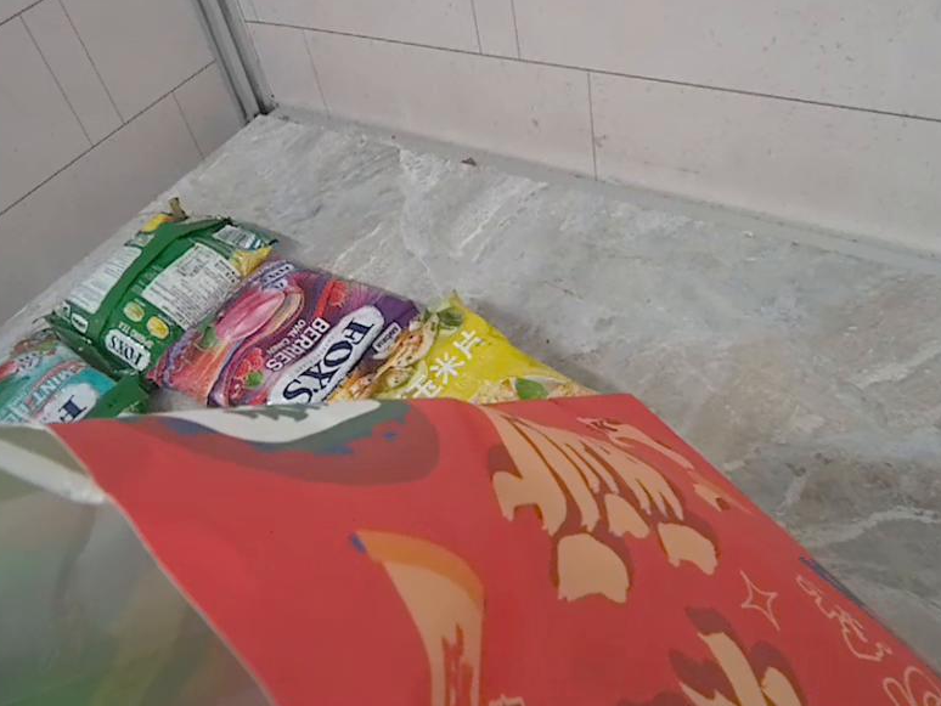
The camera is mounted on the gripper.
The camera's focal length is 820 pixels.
With left and right reversed by mistake, which of the green packet at pixel (173, 275) or the yellow snack packet at pixel (449, 361) would be picked as 'the one on the right'? The green packet
If you packed items into a bag while scanning the picture left to right, would the yellow snack packet at pixel (449, 361) go in after the green packet at pixel (173, 275)? Yes
